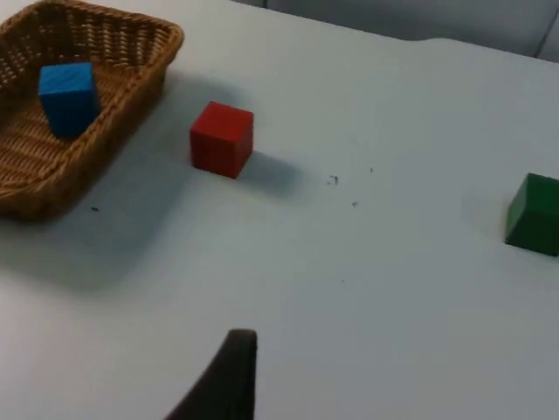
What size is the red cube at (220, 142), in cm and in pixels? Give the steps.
Physical size ≈ 6.8 cm
Edge pixels: (212, 172), (230, 106)
Size in pixels = √((230 - 212)² + (172 - 106)²) = 68 px
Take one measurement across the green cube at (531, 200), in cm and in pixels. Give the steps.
Physical size ≈ 7.1 cm
Edge pixels: (531, 173), (531, 250)
Size in pixels = 250 - 173 = 77 px
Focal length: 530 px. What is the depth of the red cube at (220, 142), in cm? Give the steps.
Depth = focal length × physical size / size in pixels = 530 × 6.8 / 68 = 53.0 cm
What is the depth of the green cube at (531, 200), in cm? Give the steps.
Depth = focal length × physical size / size in pixels = 530 × 7.1 / 77 = 48.9 cm
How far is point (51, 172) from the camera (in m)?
0.442
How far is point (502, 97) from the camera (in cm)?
65.3
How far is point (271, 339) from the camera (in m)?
0.426
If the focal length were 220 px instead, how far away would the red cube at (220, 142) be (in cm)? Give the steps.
Depth = focal length × physical size / size in pixels = 220 × 6.8 / 68 = 22.0 cm
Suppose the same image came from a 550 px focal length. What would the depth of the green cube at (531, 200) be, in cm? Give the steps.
Depth = focal length × physical size / size in pixels = 550 × 7.1 / 77 = 50.7 cm
